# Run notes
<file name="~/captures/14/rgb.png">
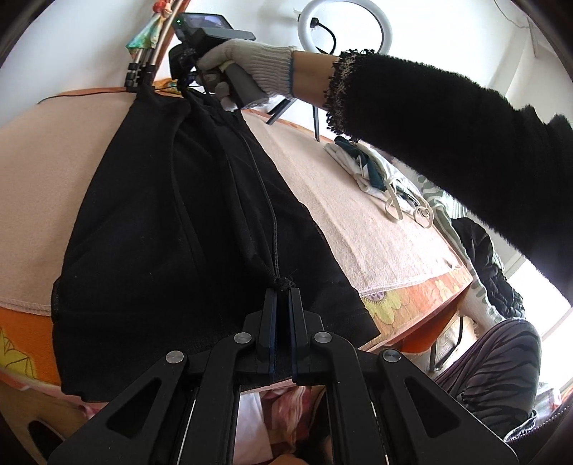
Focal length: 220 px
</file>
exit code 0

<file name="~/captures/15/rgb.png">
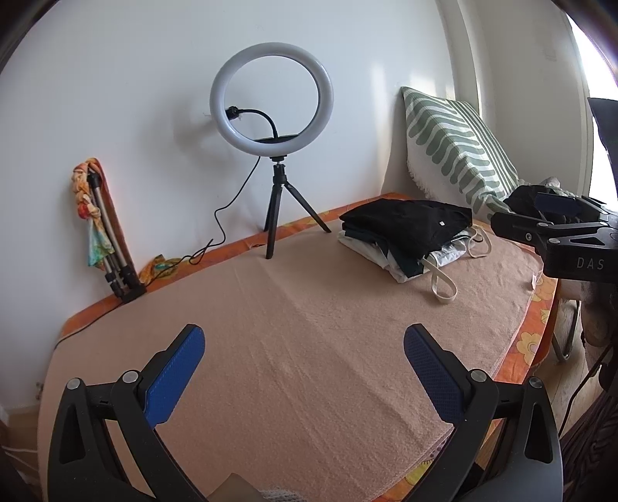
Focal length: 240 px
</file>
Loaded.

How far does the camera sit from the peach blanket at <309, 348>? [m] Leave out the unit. 0.288
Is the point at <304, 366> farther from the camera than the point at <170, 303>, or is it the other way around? point at <170, 303>
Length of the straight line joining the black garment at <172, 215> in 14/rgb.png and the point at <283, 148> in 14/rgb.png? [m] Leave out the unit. 0.294
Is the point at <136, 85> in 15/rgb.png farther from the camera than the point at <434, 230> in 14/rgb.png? no
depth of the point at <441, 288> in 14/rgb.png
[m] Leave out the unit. 0.295
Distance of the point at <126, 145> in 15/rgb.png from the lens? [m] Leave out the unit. 0.380
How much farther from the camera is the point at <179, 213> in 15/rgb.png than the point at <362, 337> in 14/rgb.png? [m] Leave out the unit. 0.369
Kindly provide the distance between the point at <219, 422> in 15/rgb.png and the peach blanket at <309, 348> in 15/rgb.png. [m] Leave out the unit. 0.148
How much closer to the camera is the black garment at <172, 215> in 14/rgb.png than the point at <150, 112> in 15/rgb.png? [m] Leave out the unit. 0.224
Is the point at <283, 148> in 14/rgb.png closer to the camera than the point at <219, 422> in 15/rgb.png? no
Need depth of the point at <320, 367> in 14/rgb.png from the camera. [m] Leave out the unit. 0.069
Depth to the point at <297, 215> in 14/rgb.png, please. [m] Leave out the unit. 0.219
